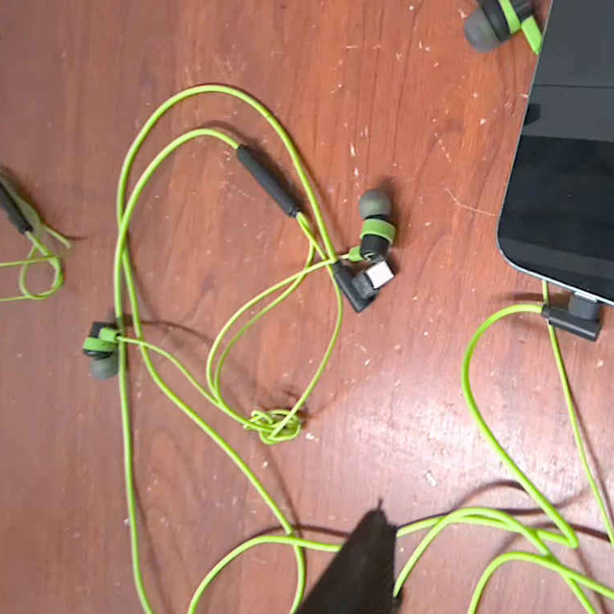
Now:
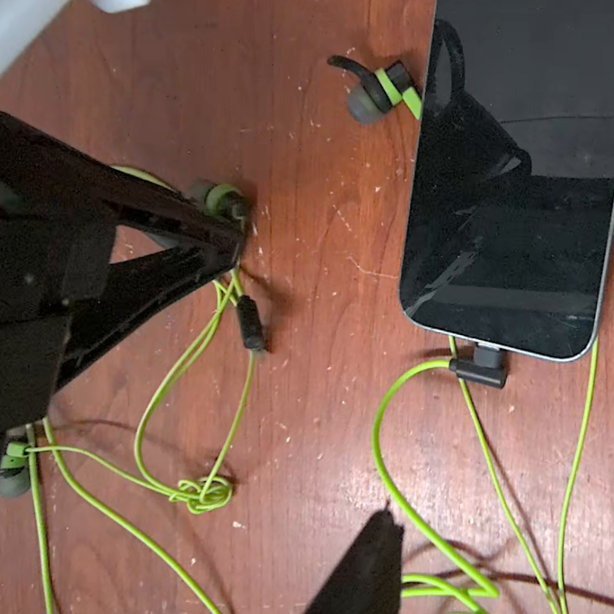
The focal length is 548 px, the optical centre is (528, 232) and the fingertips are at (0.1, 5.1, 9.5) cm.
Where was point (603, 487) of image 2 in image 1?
out of view
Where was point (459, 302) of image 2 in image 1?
[559, 248]
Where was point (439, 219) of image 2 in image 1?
[548, 160]
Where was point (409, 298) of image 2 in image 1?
[506, 237]
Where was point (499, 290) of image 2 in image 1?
[603, 241]
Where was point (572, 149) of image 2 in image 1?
out of view
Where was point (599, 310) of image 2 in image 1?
out of view
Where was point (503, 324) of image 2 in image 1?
[604, 276]
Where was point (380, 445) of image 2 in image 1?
[464, 380]
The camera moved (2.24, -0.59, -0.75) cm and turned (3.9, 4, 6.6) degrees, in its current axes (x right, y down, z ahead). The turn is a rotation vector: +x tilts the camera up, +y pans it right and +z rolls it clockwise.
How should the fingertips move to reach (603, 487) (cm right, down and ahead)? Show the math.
Same point in image 1: out of view, so can't triangulate
Estimated depth ≈ 18.0 cm
Right of the camera ≈ 2.5 cm
Down from the camera ≈ 7.9 cm
From the fingertips = (right, down, depth) - fingertips = (2.5, 7.9, 18.0) - (0.1, 5.1, 9.5) = (2.4, 2.8, 8.5) cm
Between the fingers? no
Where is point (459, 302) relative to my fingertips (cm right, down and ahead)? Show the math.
Same point in image 1: (559, 248)
Lens distortion: small
With the camera's turn undone = (559, 248) rotated by (-3.9, -4, -6.6) degrees = (525, 284)
Disparity in x = 525 - 459 = 66 px
Pixels from centre = 525 - 528 = -3 px
Depth = (focal length * move right - pixels from centre * move ahead) / disparity = (548 * 2.24 - (-3) * (-0.75)) / 66 = (1227.52 - 2.25) / 66 = 1225.27 / 66 = 18.6 cm
Right of the camera ≈ -2.3 cm
Down from the camera ≈ 2.2 cm
From the fingertips = (right, down, depth) - fingertips = (-2.3, 2.2, 18.6) - (0.1, 5.1, 9.5) = (-2.4, -2.9, 9.1) cm
Between the fingers? no
